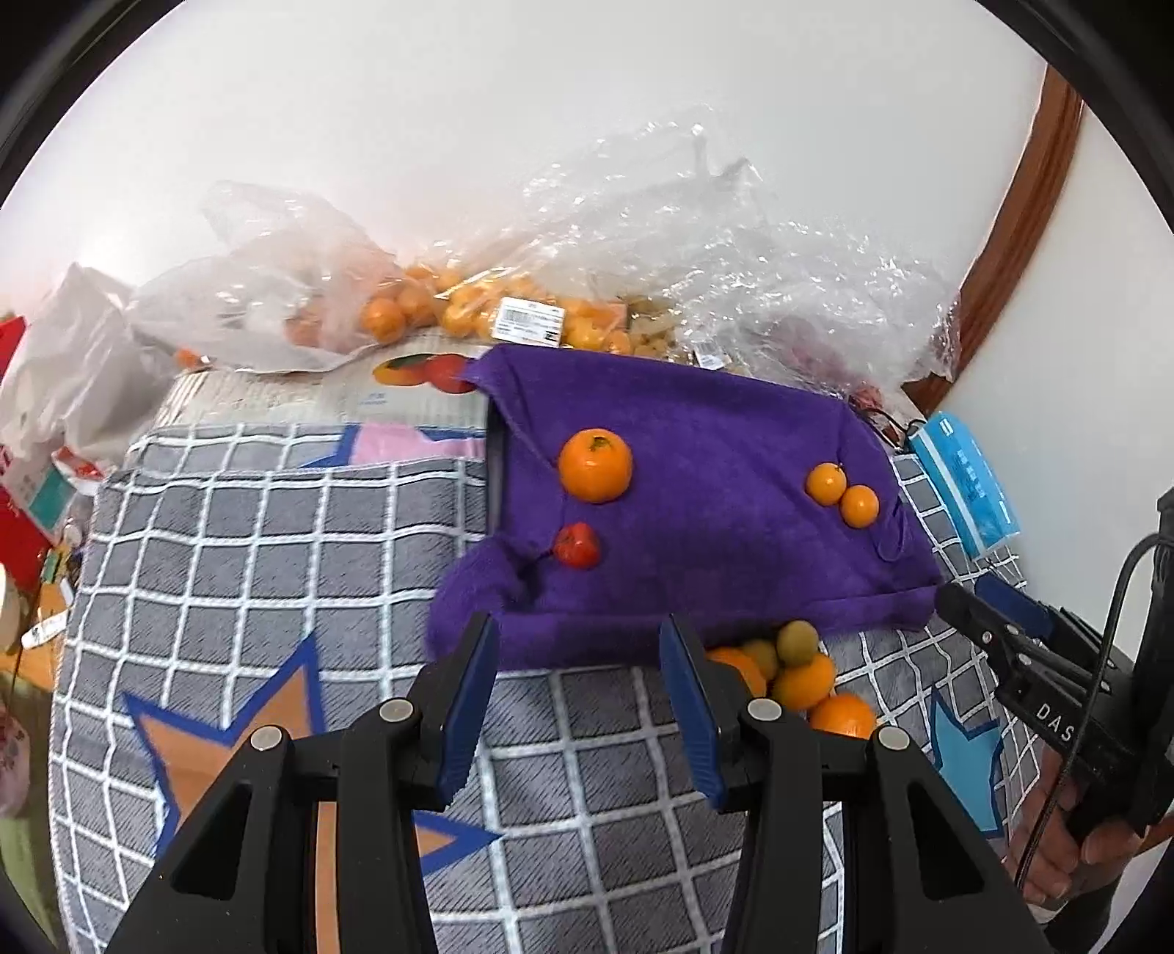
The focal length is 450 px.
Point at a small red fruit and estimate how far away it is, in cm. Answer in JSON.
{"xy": [577, 544], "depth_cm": 22.8}
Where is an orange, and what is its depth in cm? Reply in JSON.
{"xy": [596, 459], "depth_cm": 24.7}
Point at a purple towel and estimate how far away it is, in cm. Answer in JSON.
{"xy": [715, 534], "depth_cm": 27.8}
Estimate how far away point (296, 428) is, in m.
0.256
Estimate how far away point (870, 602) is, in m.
0.231
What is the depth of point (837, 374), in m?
0.368
